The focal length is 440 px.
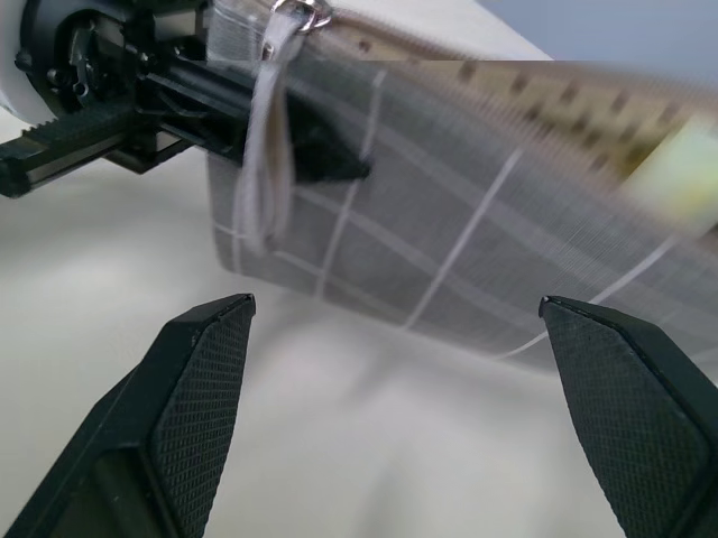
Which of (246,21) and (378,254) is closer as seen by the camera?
(246,21)

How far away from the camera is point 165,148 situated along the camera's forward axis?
16.1 cm

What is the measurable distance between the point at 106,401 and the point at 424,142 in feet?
0.364

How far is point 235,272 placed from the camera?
228mm

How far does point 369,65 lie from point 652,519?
0.118 meters

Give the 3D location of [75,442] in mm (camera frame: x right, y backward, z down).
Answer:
(-38, -60, 24)

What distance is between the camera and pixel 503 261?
16.4 centimetres

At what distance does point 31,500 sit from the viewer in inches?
2.13

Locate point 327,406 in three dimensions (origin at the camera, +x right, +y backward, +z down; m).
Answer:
(-0.013, -0.208, 0.064)

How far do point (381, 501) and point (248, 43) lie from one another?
0.184 m

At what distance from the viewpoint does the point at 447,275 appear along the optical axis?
17.9cm

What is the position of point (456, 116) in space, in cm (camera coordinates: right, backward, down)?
(3.0, -13.0, -4.5)

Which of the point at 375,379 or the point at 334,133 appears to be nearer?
the point at 334,133

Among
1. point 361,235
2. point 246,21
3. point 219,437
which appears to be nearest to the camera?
point 219,437

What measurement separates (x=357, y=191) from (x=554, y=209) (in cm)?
6.6

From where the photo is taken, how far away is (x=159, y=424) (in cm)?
5.8

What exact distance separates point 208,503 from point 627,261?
14.4 cm

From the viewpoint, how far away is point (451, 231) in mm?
162

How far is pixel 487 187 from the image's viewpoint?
14.4 centimetres

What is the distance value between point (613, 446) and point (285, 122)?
0.116 meters

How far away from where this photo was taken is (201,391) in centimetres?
7.1

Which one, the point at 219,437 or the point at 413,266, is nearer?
the point at 219,437

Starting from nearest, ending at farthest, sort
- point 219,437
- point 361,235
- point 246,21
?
point 219,437
point 246,21
point 361,235
